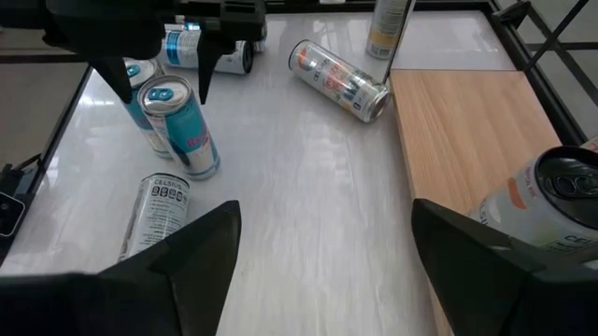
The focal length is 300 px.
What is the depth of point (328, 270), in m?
0.341
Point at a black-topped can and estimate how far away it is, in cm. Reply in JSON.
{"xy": [540, 209], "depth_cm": 17.2}
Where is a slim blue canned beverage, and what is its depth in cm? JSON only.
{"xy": [144, 70], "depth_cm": 31.5}
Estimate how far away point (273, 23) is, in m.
0.576
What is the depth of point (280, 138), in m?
0.435
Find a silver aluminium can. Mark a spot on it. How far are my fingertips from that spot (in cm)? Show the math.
Where the fingertips would meet: at (326, 218), depth ≈ 10.9 cm
Silver aluminium can: at (383, 21), depth ≈ 46.2 cm
Forward = object depth − fingertip depth = 46.2 − 10.9 = 35.3 cm
Right of the fingertips ≈ 12.1 cm
Down from the fingertips ≈ -24.1 cm
Total distance = √(forward² + right² + down²) = √(35.3² + 12.1² + (-24.1)²) = 44.4 cm
